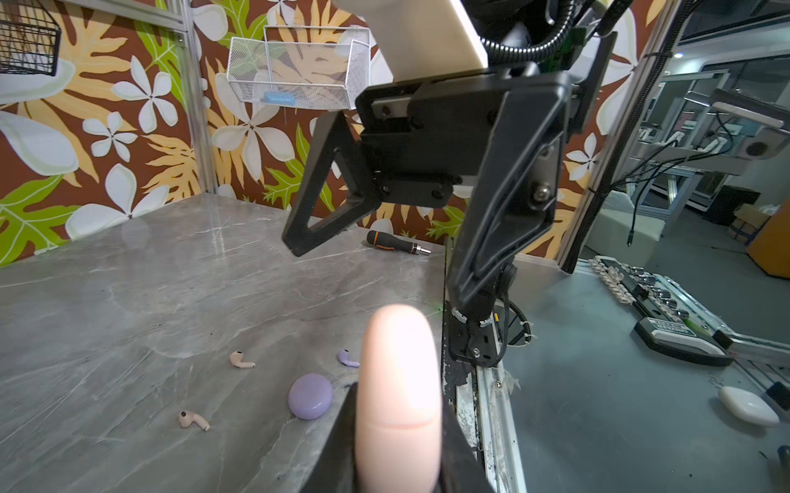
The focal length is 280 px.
If depth is the z coordinate along the optical axis, pointing away from the lens, is the depth of the pink earbud at (237,359) higher than that of the black-and-orange screwdriver at (393,243)? -> no
To bring the pink earbud at (237,359) to the middle of the view, should the viewport pan right or left? -> left
Moving straight at a fixed speed, which of the black-and-orange screwdriver at (393,243) or the pink earbud at (237,359) would take the camera more seconds to touch? -> the black-and-orange screwdriver
